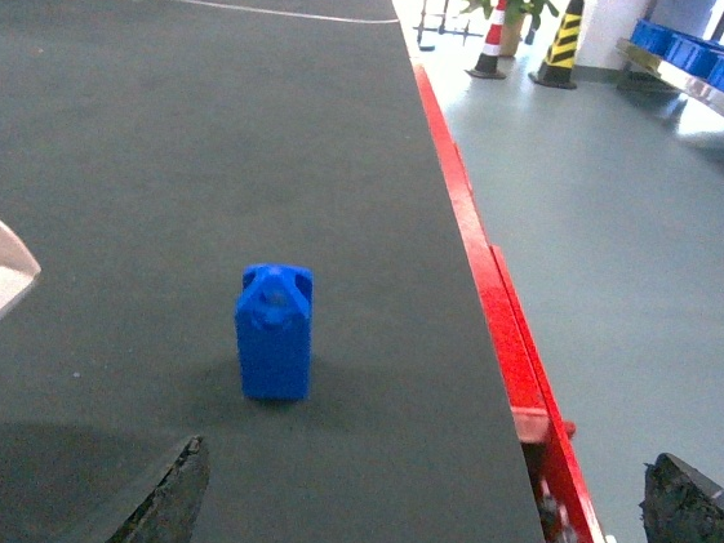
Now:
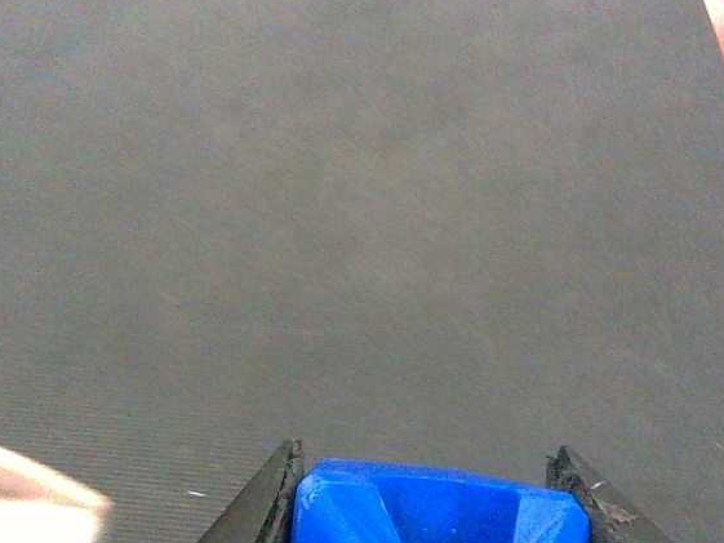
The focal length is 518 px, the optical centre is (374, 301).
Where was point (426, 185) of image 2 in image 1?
[261, 232]
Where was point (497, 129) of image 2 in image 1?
[310, 209]
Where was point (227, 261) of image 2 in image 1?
[119, 260]
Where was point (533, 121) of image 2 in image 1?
[333, 207]
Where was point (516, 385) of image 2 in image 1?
hidden
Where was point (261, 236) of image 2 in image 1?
[145, 250]
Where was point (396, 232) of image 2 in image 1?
[238, 252]
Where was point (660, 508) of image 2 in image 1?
[379, 376]
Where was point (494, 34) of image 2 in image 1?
[316, 166]
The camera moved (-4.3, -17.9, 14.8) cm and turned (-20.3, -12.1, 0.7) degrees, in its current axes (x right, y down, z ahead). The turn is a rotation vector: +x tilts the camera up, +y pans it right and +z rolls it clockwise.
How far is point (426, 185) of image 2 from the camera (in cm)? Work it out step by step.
Match in image 1: (261, 232)
Lens distortion: small
With the camera's turn undone = (261, 232) rotated by (20.3, 12.1, -0.7) degrees = (365, 32)
Parallax in y = 32 - 185 = -153 px
Pixels from centre = 32 - 301 = -269 px
Depth = (focal length · move down - pixels from centre · move ahead) / parallax = (518 · (-17.9) - (-269) · 14.8) / (-153) = (-9272.2 - (-3981.2)) / (-153) = -5291 / (-153) = 34.6 cm
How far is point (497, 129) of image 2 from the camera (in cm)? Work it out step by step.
Match in image 1: (310, 209)
Lens distortion: small
With the camera's turn undone = (310, 209) rotated by (20.3, 12.1, -0.7) degrees = (417, -2)
Parallax in y = -2 - 129 = -131 px
Pixels from centre = -2 - 301 = -303 px
Depth = (focal length · move down - pixels from centre · move ahead) / parallax = (518 · (-17.9) - (-303) · 14.8) / (-131) = (-9272.2 - (-4484.4)) / (-131) = -4787.8 / (-131) = 36.5 cm
